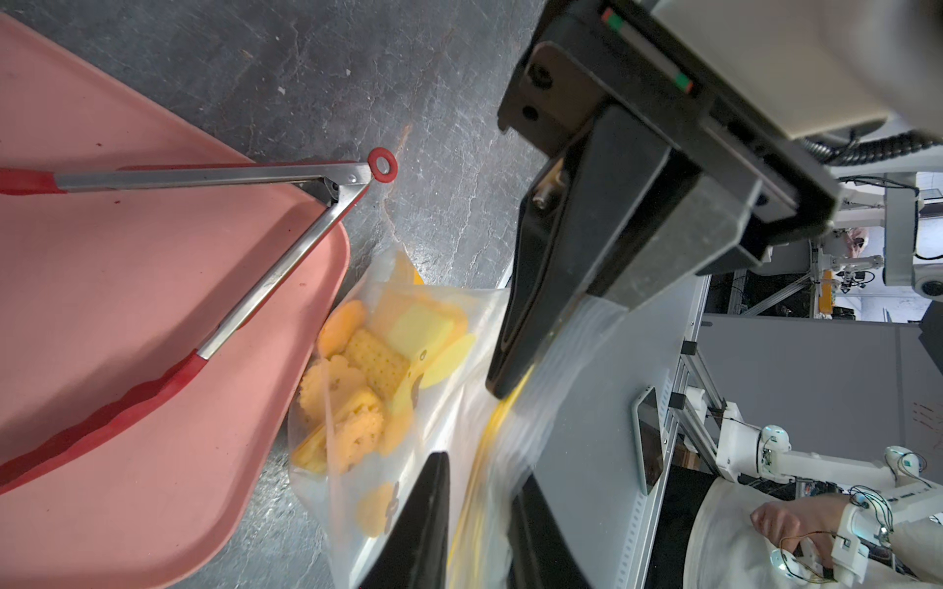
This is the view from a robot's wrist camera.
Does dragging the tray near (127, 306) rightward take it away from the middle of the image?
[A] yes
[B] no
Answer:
B
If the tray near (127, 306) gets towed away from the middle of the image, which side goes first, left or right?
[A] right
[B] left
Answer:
B
